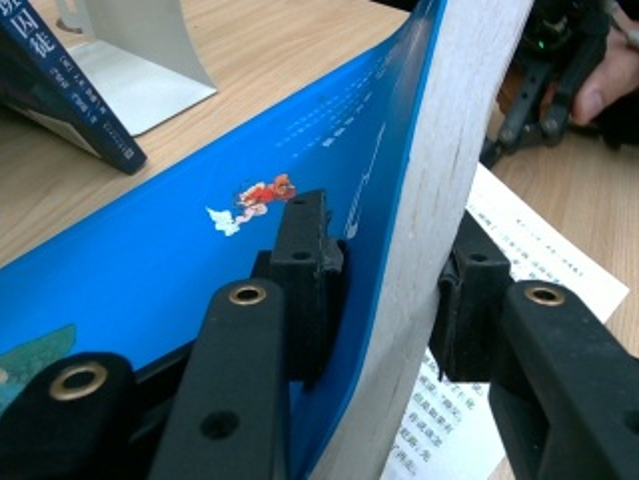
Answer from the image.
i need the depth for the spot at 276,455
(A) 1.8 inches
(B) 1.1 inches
A
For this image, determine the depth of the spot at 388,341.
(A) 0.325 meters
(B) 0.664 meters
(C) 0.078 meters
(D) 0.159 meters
C
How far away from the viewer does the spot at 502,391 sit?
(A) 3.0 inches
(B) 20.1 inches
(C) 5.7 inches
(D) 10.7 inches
A
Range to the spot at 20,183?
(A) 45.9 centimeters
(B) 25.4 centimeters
B
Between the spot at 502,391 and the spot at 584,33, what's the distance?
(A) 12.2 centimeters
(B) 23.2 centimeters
B
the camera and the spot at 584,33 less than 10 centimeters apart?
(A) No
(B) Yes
A
